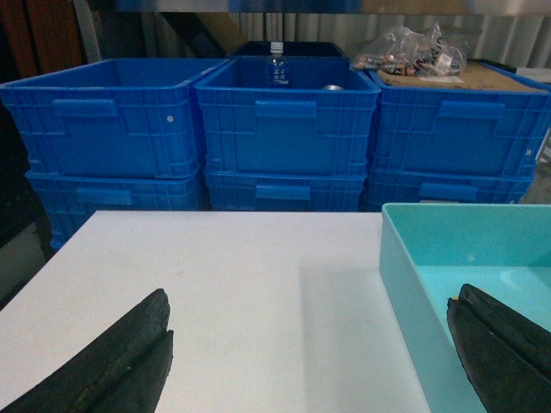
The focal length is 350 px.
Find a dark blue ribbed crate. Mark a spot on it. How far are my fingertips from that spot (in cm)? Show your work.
Where the fingertips would meet: at (313, 294), depth ≈ 10.0 cm
Dark blue ribbed crate: at (234, 191), depth ≈ 67.8 cm
Forward = object depth - fingertip depth = 67.8 - 10.0 = 57.8 cm
Right of the fingertips ≈ -10.4 cm
Down from the fingertips ≈ -7.0 cm
Distance = √(forward² + right² + down²) = √(57.8² + (-10.4)² + (-7.0)²) = 59.1 cm
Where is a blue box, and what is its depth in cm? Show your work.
Position in the image: (119, 118)
Edges: (14, 118), (201, 118)
Apparent span = 201 - 14 = 187 px
Physical span ≈ 30.6 cm
Distance from the camera = focal length × physical span / apparent span = 350 × 30.6 / 187 = 57.3 cm
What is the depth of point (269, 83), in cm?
88.7
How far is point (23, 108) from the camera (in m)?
0.566
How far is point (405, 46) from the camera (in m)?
0.772
